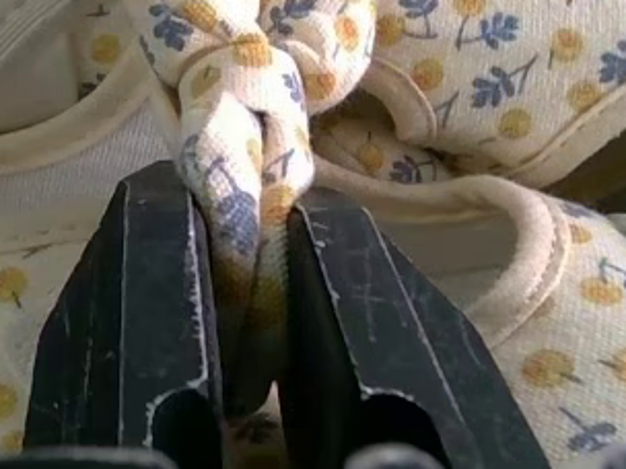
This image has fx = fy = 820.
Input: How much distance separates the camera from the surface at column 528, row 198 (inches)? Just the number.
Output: 4.1
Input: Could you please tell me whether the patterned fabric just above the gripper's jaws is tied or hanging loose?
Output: The fabric just above the jaws is tied in a knot.
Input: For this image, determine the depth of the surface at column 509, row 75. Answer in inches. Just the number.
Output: 4.8
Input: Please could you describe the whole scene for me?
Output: Two dark, scratched gripper jaws reach in from the bottom of the view, with a knotted piece of fabric between them. The fabric is cream with a print of yellow round shapes and blue leafy sprigs. More of the same printed material, with pale piped edges, surrounds the jaws.
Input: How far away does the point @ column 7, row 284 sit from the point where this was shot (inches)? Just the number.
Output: 4.0
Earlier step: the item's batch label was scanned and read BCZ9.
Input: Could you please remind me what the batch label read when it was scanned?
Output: It read BCZ9.
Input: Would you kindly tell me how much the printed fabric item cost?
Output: I'm sorry, but I can't tell the price of the fabric item from this photo.
